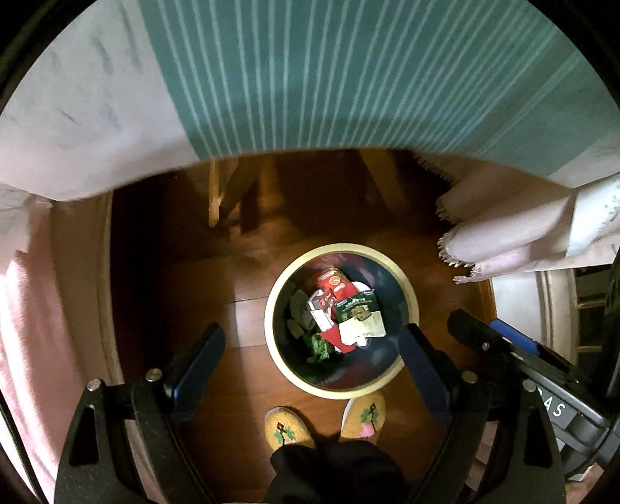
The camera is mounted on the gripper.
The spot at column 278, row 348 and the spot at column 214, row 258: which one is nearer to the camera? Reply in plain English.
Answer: The spot at column 278, row 348 is the nearer one.
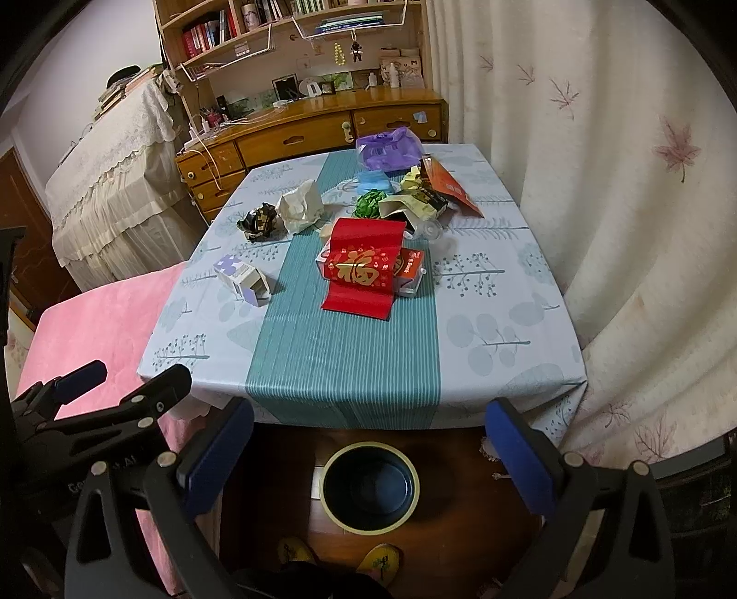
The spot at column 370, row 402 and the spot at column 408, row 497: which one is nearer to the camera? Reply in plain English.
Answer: The spot at column 370, row 402 is the nearer one.
